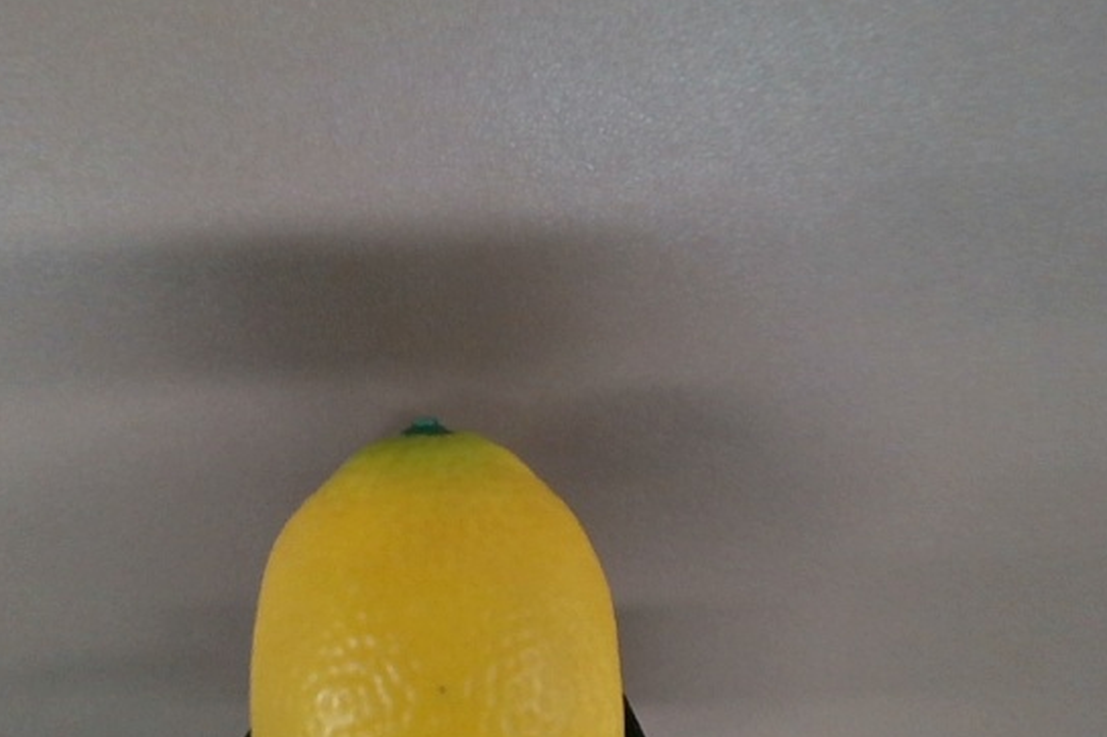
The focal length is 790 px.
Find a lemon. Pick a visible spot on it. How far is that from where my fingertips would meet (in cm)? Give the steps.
Where the fingertips would meet: at (449, 727), depth ≈ 16.4 cm
Lemon: at (440, 687), depth ≈ 10.6 cm
Forward = object depth - fingertip depth = 10.6 - 16.4 = -5.8 cm
Right of the fingertips ≈ 0.3 cm
Down from the fingertips ≈ -2.7 cm
Total distance = √(forward² + right² + down²) = √((-5.8)² + 0.3² + (-2.7)²) = 6.4 cm
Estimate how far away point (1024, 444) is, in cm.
15.9
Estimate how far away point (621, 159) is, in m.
0.15
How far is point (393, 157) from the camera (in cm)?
14.8
